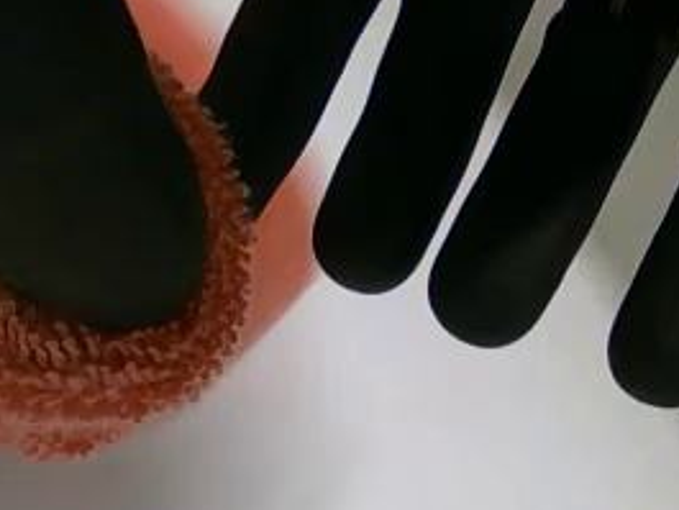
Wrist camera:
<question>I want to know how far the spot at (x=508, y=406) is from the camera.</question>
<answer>The depth is 15.6 in.</answer>
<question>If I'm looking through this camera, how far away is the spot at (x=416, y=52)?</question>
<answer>The camera is 5.6 in from the spot at (x=416, y=52).</answer>
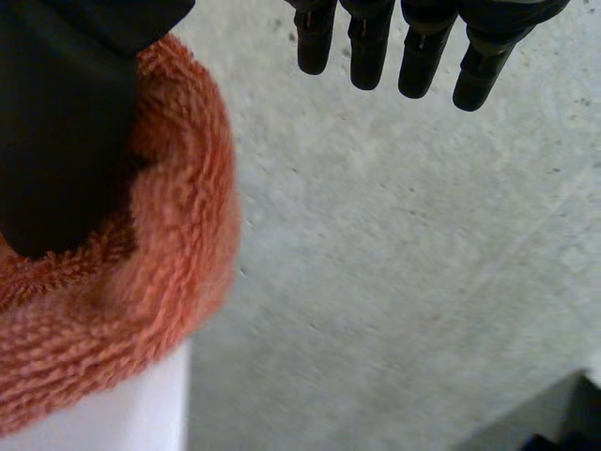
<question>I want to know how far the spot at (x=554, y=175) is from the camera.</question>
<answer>The depth is 24.7 in.</answer>
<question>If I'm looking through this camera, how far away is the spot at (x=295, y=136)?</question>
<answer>The camera is 19.9 in from the spot at (x=295, y=136).</answer>
